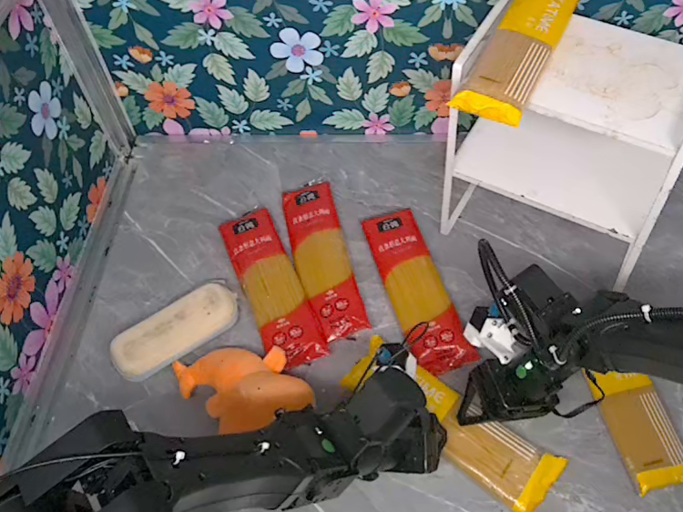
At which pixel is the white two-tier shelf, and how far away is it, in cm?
(612, 115), 80.0 cm
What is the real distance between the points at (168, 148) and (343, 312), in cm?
51.1
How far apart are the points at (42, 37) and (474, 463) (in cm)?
89.1
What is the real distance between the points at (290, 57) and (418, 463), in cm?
69.3
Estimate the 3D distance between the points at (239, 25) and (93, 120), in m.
0.335
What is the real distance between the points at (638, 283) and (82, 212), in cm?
93.5
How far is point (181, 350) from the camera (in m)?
0.942
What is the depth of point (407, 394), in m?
0.689
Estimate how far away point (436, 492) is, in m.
0.846
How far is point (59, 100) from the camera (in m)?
1.079
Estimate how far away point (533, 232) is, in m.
1.100
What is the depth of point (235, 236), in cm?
107.6
